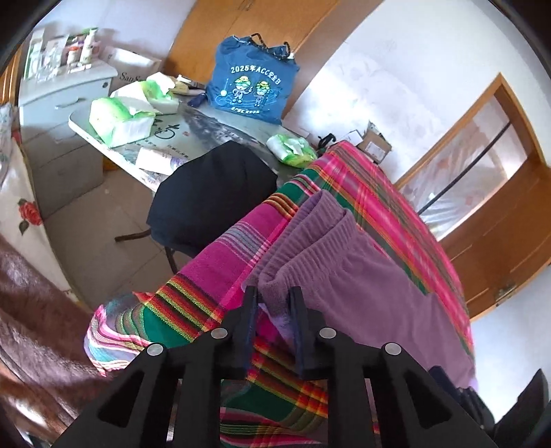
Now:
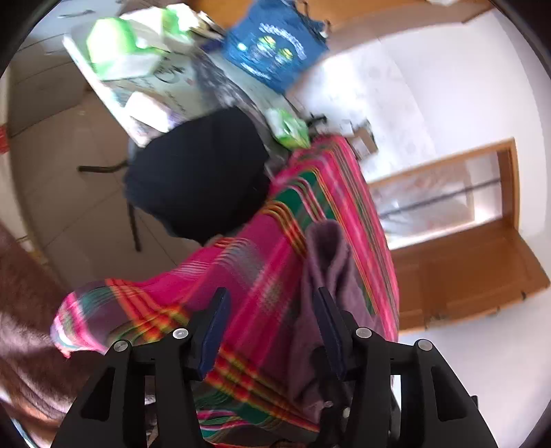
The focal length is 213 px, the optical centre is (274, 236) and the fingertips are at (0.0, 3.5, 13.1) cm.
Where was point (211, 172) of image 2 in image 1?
[220, 197]
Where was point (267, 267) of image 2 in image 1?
[270, 245]
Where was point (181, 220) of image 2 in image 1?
[204, 243]
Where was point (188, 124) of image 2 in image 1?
[190, 162]
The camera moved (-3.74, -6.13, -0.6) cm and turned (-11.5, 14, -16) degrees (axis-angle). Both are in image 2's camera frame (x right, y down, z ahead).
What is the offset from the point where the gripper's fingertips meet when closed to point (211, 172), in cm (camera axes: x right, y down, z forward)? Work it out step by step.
Same point in image 1: (220, 197)
Lens distortion: small
Without the rotation = (220, 197) rotated by (11.5, -14, 16) degrees = (176, 120)
Disparity in y = 120 − 172 = -52 px
Pixels from centre = 120 − 236 = -116 px
Depth = (focal length × move down − pixels from centre × move ahead) ÷ disparity = (213 × (-6.13) − (-116) × (-0.6)) ÷ (-52) = (-1305.69 − 69.6) ÷ (-52) = -1375.29 ÷ (-52) = 26.4 cm
Right of the camera ≈ -8.5 cm
Down from the camera ≈ -8.5 cm
From the fingertips = (right, down, depth) − fingertips = (-8.5, -8.5, 26.4) − (0.0, 3.5, 13.1) = (-8.5, -12.0, 13.3) cm
Between the fingers? no
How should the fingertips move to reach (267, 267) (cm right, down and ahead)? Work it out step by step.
Same point in image 1: (270, 245)
Lens distortion: small
Without the rotation = (270, 245) rotated by (11.5, -14, 16) degrees = (220, 193)
Disparity in y = 193 − 267 = -74 px
Pixels from centre = 193 − 236 = -43 px
Depth = (focal length × move down − pixels from centre × move ahead) ÷ disparity = (213 × (-6.13) − (-43) × (-0.6)) ÷ (-74) = (-1305.69 − 25.8) ÷ (-74) = -1331.49 ÷ (-74) = 18.0 cm
Right of the camera = (x − centre x) × depth ÷ focal length = (267 − 274) × 18.0 ÷ 213 = -0.6 cm
Down from the camera = (y − centre y) × depth ÷ focal length = (267 − 236) × 18.0 ÷ 213 = 2.6 cm
From the fingertips = (right, down, depth) − fingertips = (-0.6, 2.6, 18.0) − (0.0, 3.5, 13.1) = (-0.6, -0.9, 4.9) cm
Between the fingers? no
